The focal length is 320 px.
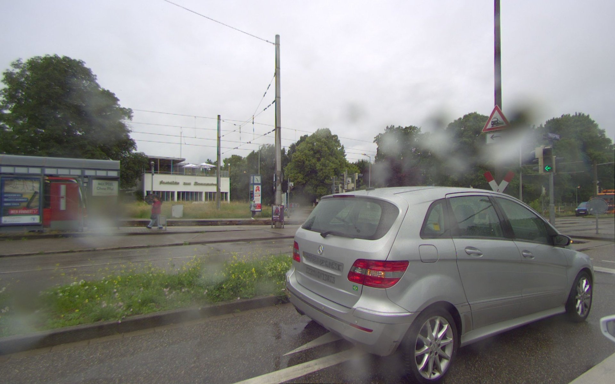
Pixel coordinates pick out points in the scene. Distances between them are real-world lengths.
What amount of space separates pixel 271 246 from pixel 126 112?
154 feet

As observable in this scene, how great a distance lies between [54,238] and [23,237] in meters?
1.29

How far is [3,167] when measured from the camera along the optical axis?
12119 mm

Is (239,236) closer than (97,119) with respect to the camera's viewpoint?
Yes

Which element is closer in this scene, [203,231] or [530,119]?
[530,119]

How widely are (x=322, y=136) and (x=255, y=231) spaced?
52.7 m

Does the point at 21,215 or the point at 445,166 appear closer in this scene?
the point at 21,215

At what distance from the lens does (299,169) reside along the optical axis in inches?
2542

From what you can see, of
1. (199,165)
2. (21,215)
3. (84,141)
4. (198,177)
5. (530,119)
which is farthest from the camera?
(199,165)

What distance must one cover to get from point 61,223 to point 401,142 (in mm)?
74610

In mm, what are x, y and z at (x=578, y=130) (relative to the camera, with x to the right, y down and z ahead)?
(60741, -13872, 71456)

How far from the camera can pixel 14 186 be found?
40.2 ft

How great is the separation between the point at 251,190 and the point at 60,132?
25666 millimetres

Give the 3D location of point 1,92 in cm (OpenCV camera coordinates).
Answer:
(-3742, -1196, 3831)

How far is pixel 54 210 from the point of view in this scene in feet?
42.7

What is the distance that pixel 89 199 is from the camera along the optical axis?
13483mm

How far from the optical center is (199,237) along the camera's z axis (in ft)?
42.7

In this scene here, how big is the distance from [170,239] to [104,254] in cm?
405

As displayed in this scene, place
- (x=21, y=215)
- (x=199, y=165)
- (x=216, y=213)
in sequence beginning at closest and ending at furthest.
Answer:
(x=21, y=215) → (x=216, y=213) → (x=199, y=165)

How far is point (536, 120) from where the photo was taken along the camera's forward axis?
356 inches

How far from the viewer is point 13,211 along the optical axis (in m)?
12.2

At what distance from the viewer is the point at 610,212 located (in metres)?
35.1

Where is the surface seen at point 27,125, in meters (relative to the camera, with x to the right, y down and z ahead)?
(-32.18, -7.49, 35.93)
